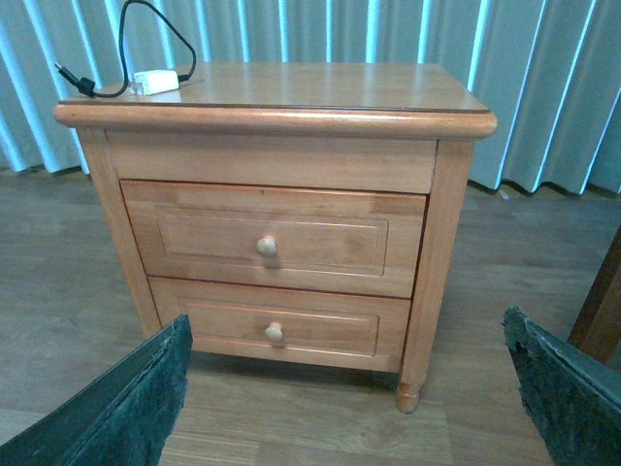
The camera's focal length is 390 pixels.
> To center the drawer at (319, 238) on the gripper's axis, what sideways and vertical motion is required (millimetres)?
1 right, then 168 down
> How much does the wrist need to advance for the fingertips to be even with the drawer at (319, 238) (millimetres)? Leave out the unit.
334
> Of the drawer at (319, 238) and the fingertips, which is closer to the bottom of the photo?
the fingertips
